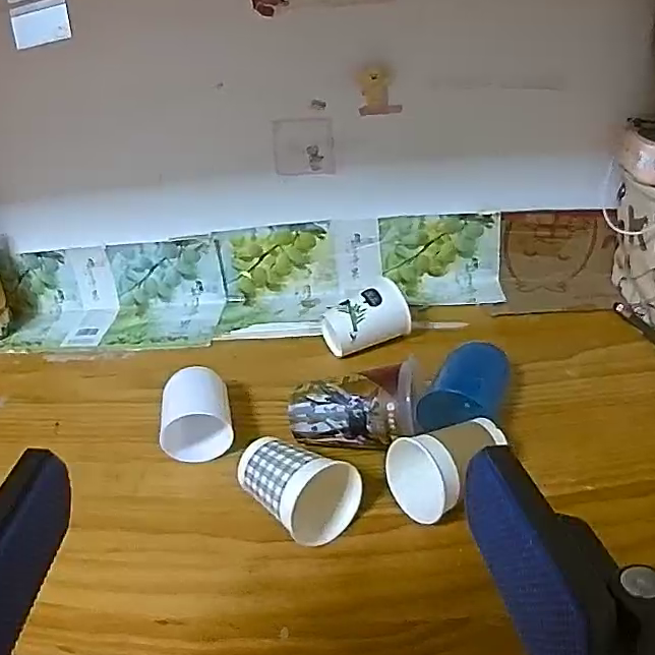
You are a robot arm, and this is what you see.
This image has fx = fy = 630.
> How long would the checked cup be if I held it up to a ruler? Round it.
10 centimetres
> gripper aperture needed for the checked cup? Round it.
6 centimetres
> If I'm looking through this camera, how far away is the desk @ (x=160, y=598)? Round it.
43 centimetres
